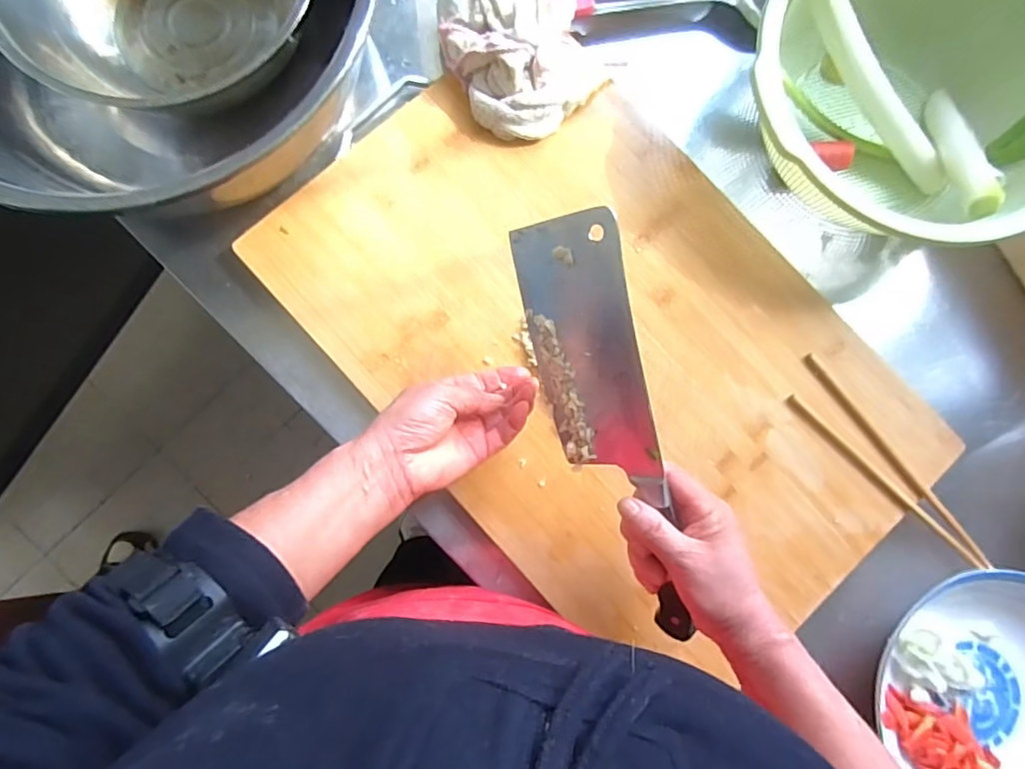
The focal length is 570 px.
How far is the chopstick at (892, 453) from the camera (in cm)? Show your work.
Opposite edges: (807, 354), (987, 569)
Real span ≈ 24.0 cm
Apparent span = √((987 − 807)² + (569 − 354)²) = 280 px
Depth = focal length × real span / apparent span = 570 × 24.0 / 280 = 48.9 cm
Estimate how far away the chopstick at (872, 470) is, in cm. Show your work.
Opposite edges: (788, 396), (980, 567)
Real span ≈ 21.8 cm
Apparent span = √((980 − 788)² + (567 − 396)²) = 257 px
Depth = focal length × real span / apparent span = 570 × 21.8 / 257 = 48.4 cm
